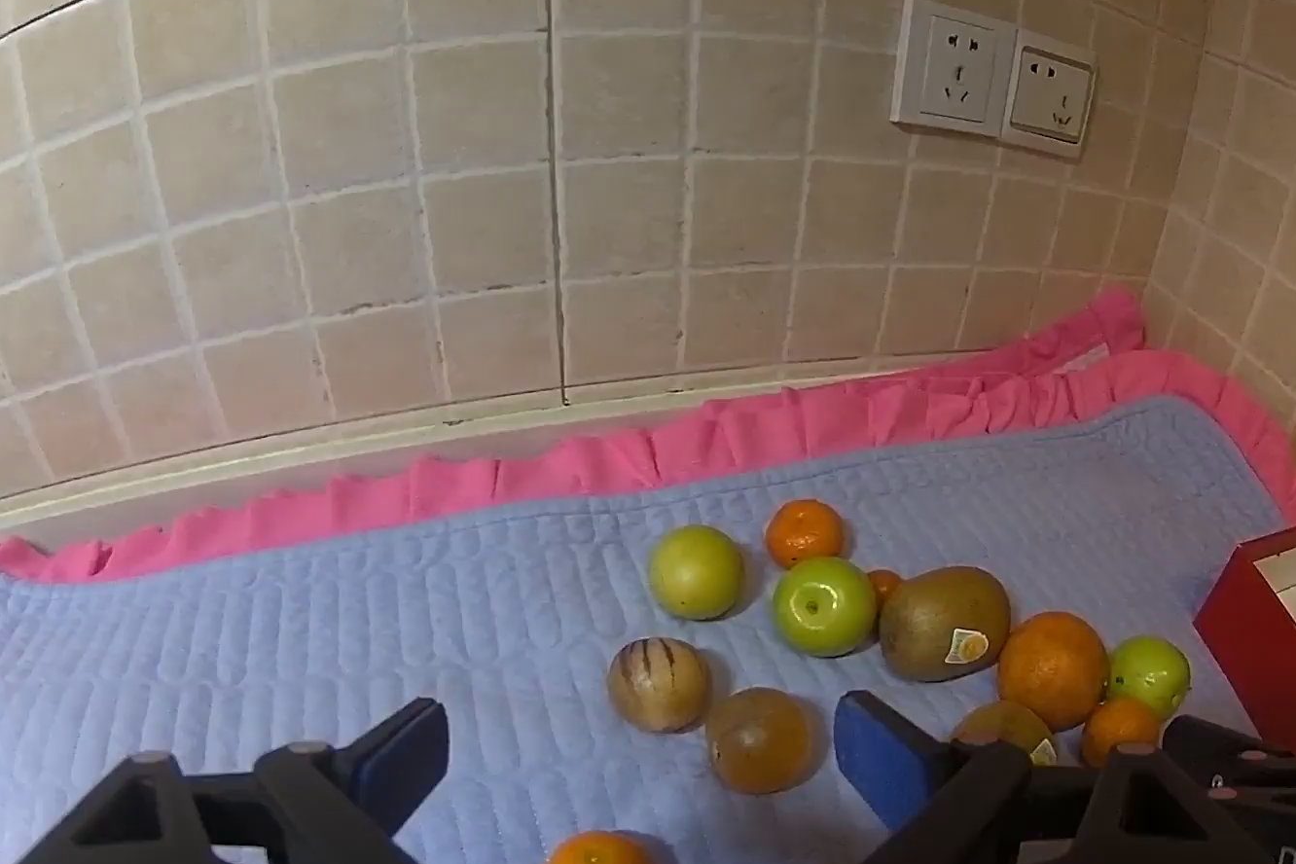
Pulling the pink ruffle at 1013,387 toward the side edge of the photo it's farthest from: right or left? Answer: Left
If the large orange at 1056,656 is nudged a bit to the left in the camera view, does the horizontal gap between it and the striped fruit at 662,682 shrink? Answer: Yes
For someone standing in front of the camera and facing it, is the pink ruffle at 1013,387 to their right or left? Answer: Left
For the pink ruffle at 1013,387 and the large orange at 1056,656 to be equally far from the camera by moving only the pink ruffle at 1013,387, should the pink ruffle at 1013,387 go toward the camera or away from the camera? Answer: Toward the camera
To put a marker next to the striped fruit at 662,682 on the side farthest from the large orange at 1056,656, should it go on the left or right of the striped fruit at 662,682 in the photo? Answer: Left
